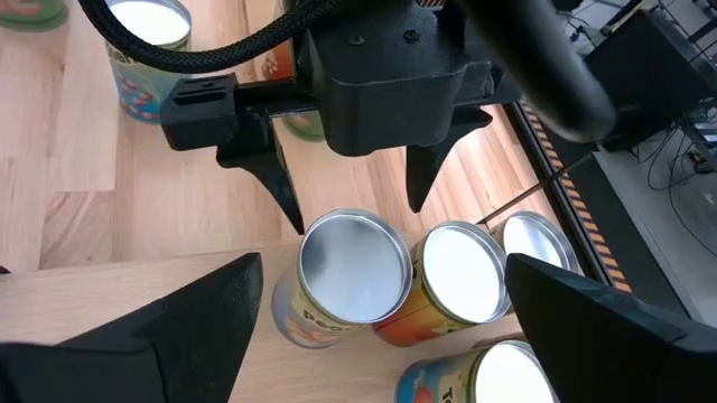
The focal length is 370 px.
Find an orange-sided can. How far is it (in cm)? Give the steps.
Position in the image: (456, 300)
Opposite edges: (423, 238), (451, 332)
Apparent span = √((451 - 423)² + (332 - 238)²) = 98 px
Physical span ≈ 6.1 cm
Distance = focal length · physical span / apparent span = 370 · 6.1 / 98 = 23.0 cm
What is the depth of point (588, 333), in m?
0.07
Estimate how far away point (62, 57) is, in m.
0.35
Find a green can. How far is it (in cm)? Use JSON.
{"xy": [43, 20], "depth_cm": 35.5}
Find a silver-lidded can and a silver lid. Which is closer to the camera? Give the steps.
Silver-lidded can: at (344, 289), depth ≈ 19.6 cm
Silver lid: at (464, 255), depth ≈ 24.0 cm
Comparison: 19.6 < 24.0
Closer to the camera: silver-lidded can
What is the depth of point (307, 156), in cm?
40.3
